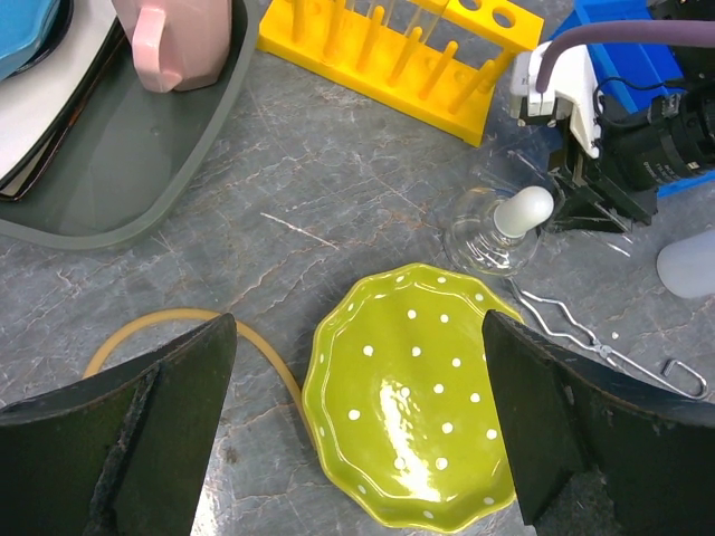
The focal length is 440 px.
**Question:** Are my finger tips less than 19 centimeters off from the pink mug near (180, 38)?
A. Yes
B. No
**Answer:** B. No

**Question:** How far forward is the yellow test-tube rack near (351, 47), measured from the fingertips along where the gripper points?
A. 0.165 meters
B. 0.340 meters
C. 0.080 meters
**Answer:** B. 0.340 meters

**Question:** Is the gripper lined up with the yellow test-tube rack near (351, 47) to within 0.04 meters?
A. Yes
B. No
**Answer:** B. No

